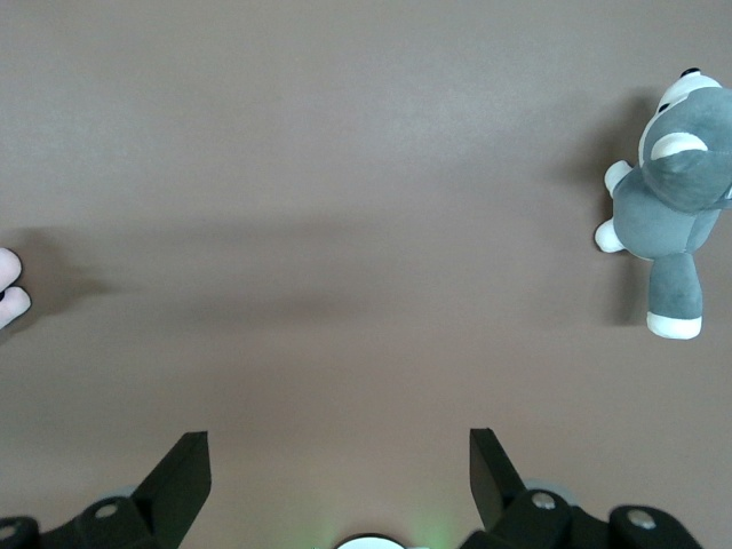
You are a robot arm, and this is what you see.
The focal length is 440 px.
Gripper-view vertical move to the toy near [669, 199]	Up
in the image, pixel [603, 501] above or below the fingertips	Below
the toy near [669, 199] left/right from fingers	0.31 m to the right
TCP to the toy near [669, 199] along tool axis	0.28 m
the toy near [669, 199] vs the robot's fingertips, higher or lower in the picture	Higher
